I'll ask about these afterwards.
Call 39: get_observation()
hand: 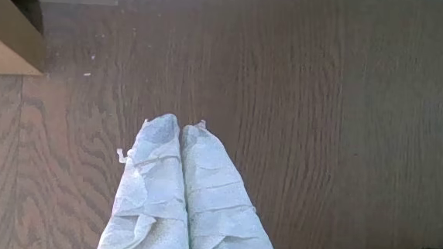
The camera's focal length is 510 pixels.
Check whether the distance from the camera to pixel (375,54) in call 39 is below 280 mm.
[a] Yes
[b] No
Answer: b
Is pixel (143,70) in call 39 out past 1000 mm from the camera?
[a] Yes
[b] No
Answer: b
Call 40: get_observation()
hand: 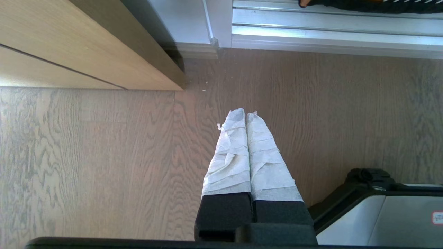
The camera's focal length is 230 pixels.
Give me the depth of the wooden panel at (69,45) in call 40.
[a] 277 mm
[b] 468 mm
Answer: a
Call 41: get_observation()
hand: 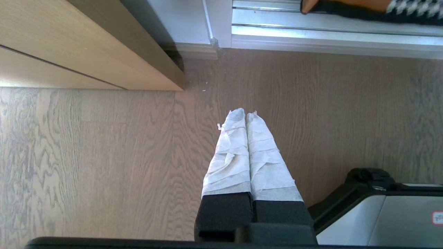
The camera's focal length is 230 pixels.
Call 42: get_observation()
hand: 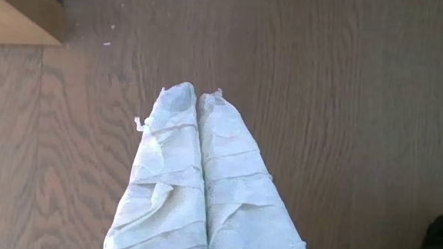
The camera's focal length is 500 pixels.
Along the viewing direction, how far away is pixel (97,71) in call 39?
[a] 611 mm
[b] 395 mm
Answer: a
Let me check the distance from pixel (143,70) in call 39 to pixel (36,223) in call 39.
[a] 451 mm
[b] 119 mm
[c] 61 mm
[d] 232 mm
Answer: d
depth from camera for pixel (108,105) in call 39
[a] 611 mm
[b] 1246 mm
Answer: a
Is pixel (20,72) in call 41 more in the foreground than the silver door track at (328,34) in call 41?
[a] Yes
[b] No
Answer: a
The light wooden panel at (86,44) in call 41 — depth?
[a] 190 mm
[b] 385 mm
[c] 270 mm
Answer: c
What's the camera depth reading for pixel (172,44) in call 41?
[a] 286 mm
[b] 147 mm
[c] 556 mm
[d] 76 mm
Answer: c
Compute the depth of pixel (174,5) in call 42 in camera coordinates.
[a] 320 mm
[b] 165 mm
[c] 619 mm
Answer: c
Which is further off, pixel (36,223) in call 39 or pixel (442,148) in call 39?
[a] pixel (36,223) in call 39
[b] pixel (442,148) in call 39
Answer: b
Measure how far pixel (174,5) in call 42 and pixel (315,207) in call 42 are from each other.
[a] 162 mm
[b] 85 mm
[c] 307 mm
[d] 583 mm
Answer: c
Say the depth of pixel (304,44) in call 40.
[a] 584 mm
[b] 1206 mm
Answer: a
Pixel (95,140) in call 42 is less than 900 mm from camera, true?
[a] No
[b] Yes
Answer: b
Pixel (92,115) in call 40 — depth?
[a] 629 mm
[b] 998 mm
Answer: a
